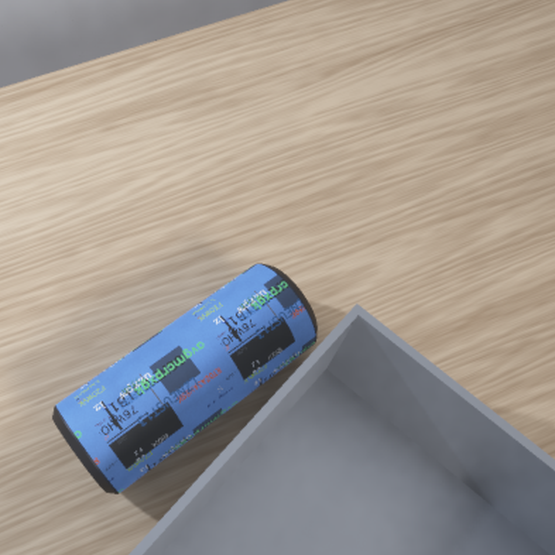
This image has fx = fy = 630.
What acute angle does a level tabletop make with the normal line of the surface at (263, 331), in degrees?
66

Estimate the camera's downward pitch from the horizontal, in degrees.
64

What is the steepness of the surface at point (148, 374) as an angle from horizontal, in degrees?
10

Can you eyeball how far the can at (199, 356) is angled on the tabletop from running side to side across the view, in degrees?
40

